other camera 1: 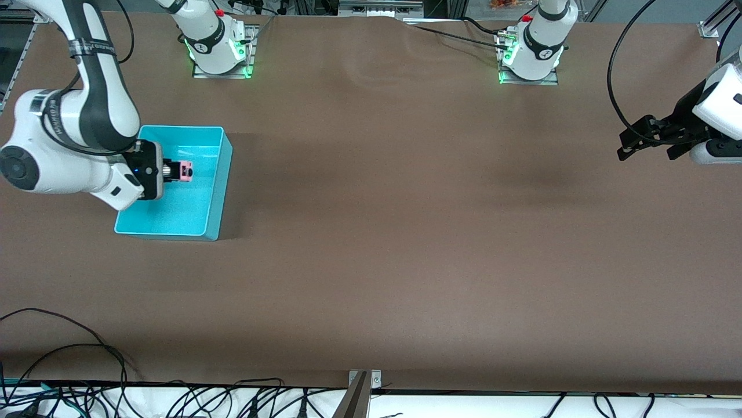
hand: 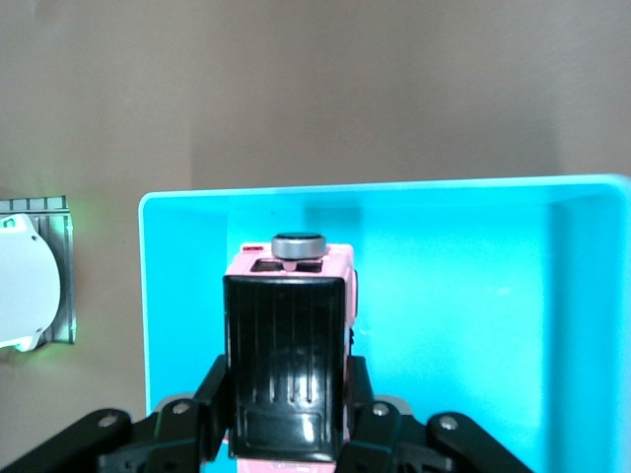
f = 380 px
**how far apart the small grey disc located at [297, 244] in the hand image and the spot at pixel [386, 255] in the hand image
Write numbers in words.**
eighteen centimetres

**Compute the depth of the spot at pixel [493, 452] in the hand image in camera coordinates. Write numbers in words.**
ten centimetres

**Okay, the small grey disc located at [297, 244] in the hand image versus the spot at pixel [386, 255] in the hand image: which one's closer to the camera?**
the small grey disc located at [297, 244] in the hand image

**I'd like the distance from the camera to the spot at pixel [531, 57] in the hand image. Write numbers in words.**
twenty-six centimetres

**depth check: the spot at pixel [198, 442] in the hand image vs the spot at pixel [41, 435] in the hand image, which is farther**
the spot at pixel [41, 435] in the hand image

